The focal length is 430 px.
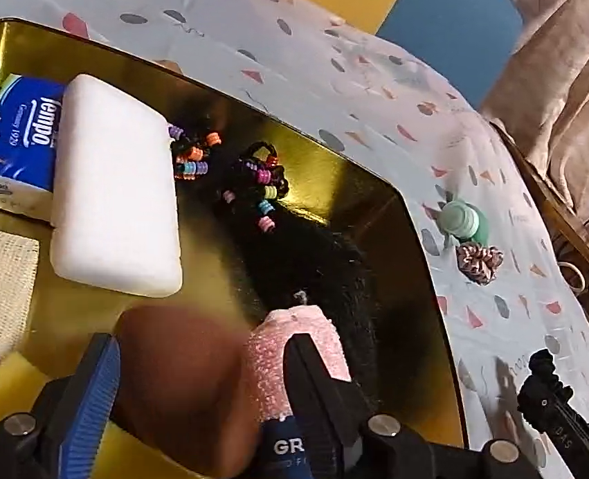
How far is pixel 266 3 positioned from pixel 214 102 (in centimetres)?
44.5

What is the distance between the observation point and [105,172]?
0.509 ft

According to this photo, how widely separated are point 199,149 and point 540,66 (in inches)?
50.60

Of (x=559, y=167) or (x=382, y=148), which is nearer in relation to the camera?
(x=382, y=148)

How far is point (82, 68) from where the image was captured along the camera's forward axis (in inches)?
8.17

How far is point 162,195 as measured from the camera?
0.594 feet

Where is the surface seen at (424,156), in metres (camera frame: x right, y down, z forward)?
(0.192, -0.117, 0.590)

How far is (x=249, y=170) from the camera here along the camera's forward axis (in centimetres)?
22.5

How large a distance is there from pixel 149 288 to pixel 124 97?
0.092 m

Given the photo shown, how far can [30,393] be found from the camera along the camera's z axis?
9.4cm

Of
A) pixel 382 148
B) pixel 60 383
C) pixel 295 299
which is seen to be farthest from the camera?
pixel 382 148

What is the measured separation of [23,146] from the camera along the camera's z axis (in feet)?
0.498

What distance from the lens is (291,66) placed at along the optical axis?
0.536m

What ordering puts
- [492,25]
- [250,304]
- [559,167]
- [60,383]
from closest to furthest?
[60,383]
[250,304]
[492,25]
[559,167]

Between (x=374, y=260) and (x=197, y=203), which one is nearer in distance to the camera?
(x=197, y=203)

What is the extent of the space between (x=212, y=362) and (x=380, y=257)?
159 millimetres

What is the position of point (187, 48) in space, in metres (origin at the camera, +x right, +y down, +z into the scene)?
(-0.094, -0.180, 0.363)

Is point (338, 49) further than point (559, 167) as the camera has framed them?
No

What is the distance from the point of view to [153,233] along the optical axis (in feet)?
0.545

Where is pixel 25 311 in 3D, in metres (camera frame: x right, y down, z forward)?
(-0.094, 0.027, 0.127)

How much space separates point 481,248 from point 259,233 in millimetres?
308

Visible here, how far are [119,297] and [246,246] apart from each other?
0.078 meters

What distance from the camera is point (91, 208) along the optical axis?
0.143 meters
